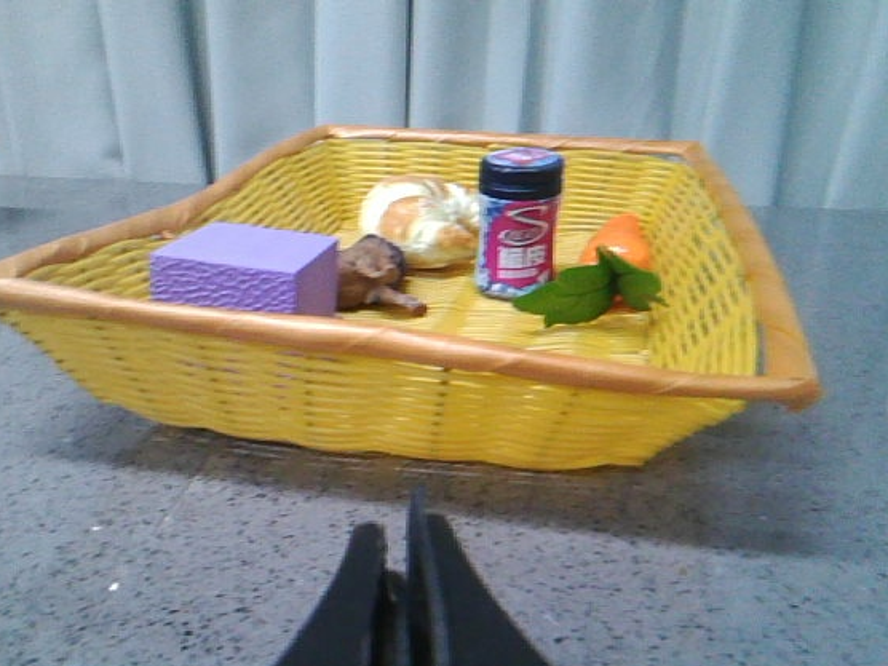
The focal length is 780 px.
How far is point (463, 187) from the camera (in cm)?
53.8
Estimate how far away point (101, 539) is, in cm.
26.7
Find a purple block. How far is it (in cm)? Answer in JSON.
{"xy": [224, 264], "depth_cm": 30.3}
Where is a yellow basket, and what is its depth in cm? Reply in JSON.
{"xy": [465, 382], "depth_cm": 24.5}
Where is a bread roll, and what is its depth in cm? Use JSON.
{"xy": [427, 214], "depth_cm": 48.3}
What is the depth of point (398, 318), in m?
0.435
